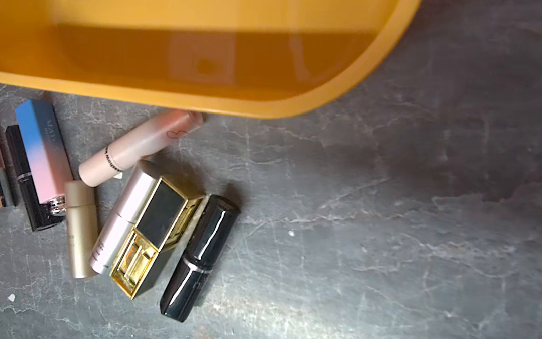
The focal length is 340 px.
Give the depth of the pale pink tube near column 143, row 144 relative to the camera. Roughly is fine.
202 mm

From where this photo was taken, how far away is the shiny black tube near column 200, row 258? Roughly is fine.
191 mm

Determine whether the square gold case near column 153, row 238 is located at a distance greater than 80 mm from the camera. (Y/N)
Y

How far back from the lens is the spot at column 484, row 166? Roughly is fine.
172 mm

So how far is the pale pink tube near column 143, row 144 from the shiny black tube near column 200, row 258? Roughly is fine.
74 mm

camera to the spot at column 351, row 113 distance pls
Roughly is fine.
186 mm

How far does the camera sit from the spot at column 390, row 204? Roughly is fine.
182 mm

